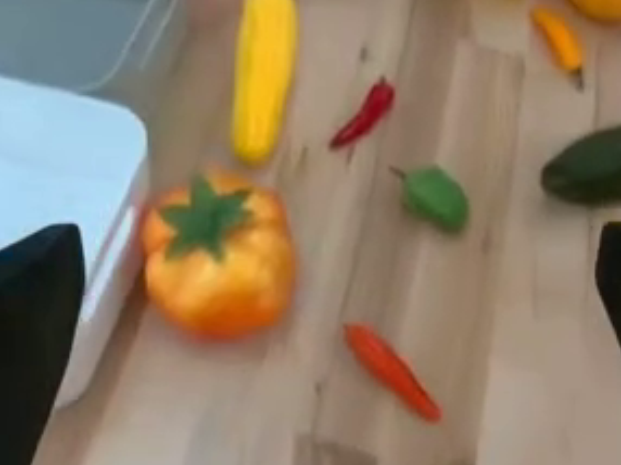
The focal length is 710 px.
<question>To switch this shot from landscape to portrait, suppose you rotate it a quarter turn to the right, clockwise. Would the orange tomato located at (x=213, y=231) then sit above or below the yellow chili located at (x=565, y=51)?</question>
<answer>Above.</answer>
<question>Looking at this photo directly, which side of the picture is the orange tomato located at (x=213, y=231) on, right or left?</question>
<answer>Left.</answer>
<question>Tearing strips off a print of this image starting at its top, which of the orange tomato located at (x=213, y=231) or the yellow chili located at (x=565, y=51) is torn away first?</question>
<answer>The yellow chili.</answer>
